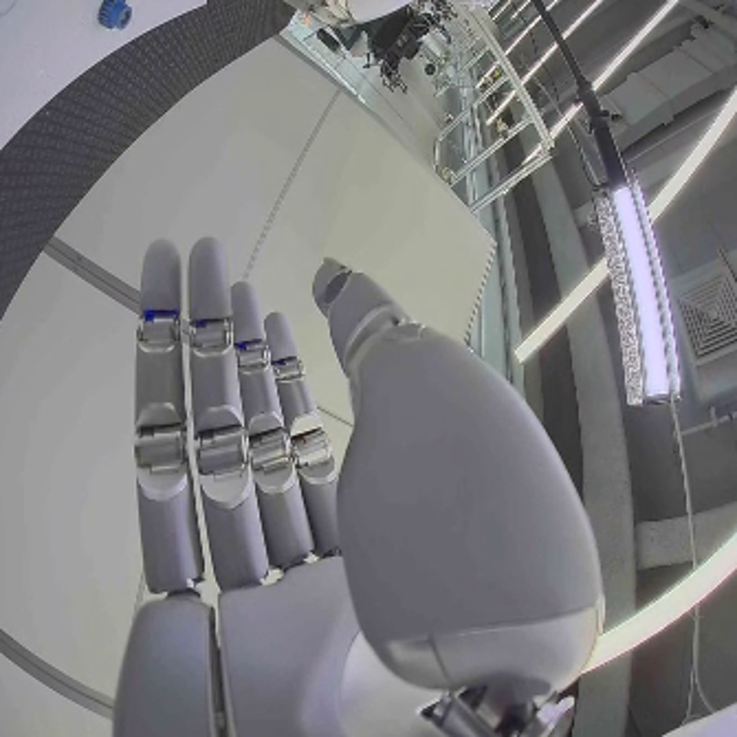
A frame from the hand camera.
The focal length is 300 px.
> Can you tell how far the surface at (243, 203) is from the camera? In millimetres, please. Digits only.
867
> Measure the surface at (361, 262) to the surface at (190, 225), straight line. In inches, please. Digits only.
23.7
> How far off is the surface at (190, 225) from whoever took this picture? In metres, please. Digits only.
0.810
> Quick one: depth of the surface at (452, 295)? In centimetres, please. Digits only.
120.0
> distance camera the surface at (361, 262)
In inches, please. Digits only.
41.0
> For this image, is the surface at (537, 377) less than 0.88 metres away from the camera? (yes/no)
No
